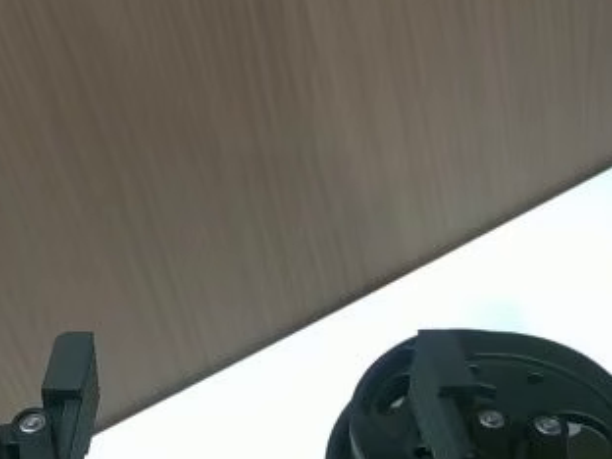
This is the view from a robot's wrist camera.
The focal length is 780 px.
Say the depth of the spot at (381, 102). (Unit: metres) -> 0.425m
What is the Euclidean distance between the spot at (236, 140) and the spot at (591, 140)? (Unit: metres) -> 0.258m
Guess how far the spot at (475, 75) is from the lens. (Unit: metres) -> 0.452m
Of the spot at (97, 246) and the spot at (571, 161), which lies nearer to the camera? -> The spot at (97, 246)
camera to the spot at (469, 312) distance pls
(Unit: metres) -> 0.431m
